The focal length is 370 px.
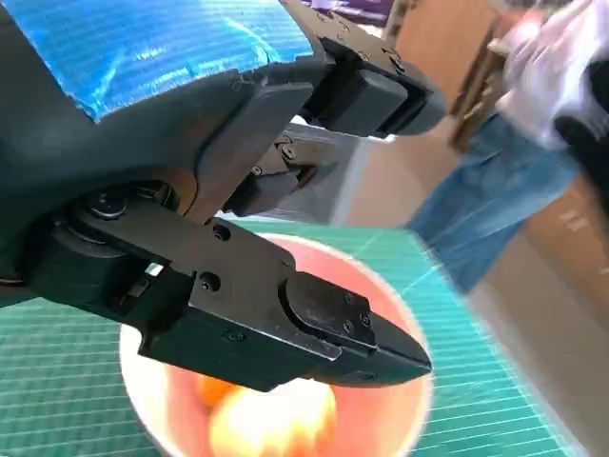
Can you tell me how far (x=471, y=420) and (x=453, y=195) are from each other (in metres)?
0.751

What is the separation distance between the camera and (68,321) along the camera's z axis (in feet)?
1.014

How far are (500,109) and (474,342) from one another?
0.692 m

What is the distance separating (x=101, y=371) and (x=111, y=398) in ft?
0.079

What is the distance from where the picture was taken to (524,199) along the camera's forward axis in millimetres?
888

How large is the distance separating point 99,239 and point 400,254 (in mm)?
487

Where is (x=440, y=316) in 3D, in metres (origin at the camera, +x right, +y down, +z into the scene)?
(0.160, 0.100, 0.434)

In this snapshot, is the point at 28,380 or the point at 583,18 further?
the point at 583,18

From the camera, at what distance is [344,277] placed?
0.328m

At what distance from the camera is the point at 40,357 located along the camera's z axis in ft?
0.913

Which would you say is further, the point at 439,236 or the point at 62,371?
the point at 439,236

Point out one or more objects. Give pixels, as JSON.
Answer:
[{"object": "bowl", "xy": [401, 399]}, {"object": "bread", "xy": [272, 425]}]

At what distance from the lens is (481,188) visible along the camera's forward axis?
928 millimetres

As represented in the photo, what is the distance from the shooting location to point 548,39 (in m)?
0.682

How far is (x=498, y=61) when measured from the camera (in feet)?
7.908

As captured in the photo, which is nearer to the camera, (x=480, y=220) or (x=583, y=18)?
(x=583, y=18)

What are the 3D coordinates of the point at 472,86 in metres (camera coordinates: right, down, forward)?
(1.185, -1.013, 2.593)

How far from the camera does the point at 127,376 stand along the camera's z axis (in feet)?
0.601
